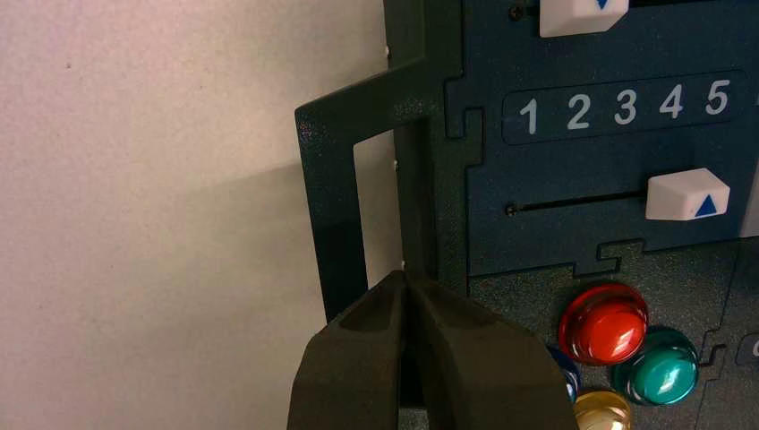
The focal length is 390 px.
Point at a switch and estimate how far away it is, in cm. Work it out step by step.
Position in the image: (688, 194)
Edge pixels: (682, 172), (690, 220)
Span in pixels = √((690 - 682)² + (220 - 172)²) = 49 px
Physical span ≈ 1.5 cm
Distance = focal length × physical span / span in pixels = 390 × 1.5 / 49 = 11.9 cm
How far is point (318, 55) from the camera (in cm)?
17.7
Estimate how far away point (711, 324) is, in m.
0.145
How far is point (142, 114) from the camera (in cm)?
17.7
